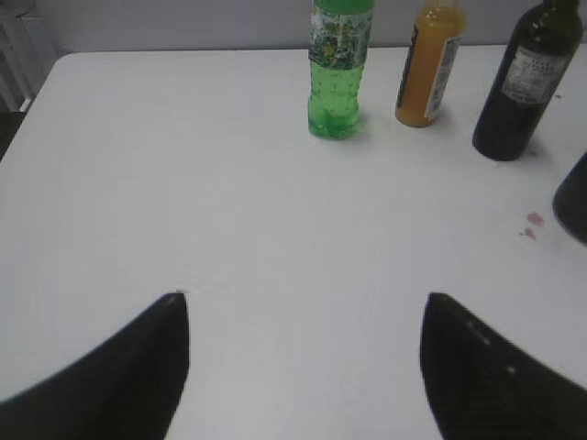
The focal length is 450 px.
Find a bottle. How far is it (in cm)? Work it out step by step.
Location: (545, 41)
Opposite edges: (502, 62), (555, 89)
Size in the image = √((555 - 502)² + (89 - 62)²) = 59 px
Actual size ≈ 5.5 cm
Depth = focal length × actual size / size in the image = 450 × 5.5 / 59 = 41.9 cm
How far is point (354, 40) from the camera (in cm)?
44.9
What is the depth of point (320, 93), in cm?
50.4
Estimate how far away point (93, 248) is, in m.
0.42
